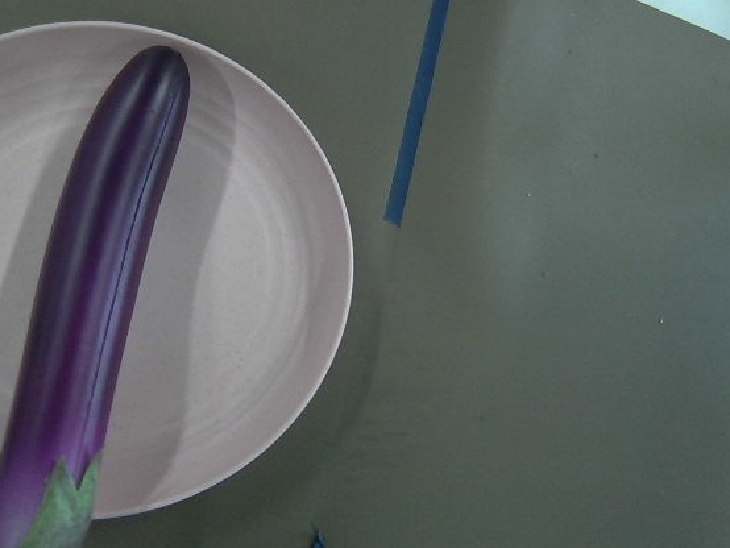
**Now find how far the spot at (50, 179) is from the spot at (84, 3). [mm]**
95 millimetres

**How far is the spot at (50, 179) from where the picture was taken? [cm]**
29.5 centimetres

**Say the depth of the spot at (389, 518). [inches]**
12.8 inches

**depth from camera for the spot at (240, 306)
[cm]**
31.1 centimetres

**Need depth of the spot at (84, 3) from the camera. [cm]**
31.2 centimetres

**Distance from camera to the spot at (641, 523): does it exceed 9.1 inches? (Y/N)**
Y

